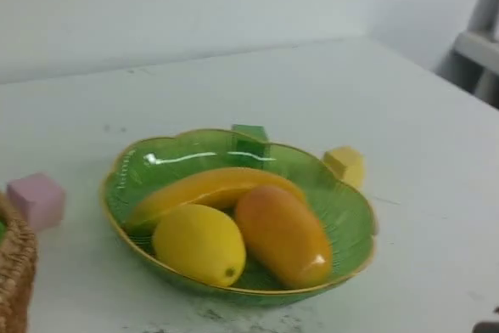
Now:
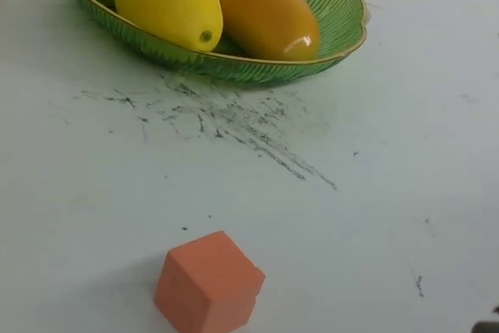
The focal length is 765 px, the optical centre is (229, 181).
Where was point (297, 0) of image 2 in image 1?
[309, 227]
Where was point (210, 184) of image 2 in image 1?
out of view
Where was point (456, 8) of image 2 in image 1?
[467, 191]
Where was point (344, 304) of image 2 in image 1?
out of view
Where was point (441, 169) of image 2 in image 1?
out of view
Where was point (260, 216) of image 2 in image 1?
out of view
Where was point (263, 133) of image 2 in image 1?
out of view
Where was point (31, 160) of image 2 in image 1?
out of view
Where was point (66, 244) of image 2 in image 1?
out of view
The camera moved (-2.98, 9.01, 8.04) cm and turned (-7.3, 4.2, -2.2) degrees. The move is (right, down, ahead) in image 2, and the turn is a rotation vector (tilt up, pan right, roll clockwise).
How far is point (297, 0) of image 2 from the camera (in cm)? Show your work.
In image 1: (309, 227)
Lens distortion: small
Corrected for the turn = (309, 227) rotated by (7.3, -4.2, 2.2) degrees = (253, 131)
Shift in y = 131 - 0 = 131 px
Pixels from centre = 131 - 181 = -50 px
Depth = (focal length × move down - pixels from centre × move ahead) / shift = (765 × 9.01 - (-50) × 8.04) / 131 = (6892.65 - (-402)) / 131 = 7294.65 / 131 = 55.7 cm
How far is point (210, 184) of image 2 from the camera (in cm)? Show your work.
In image 1: out of view, so can't triangulate
Depth ≈ 46.3 cm
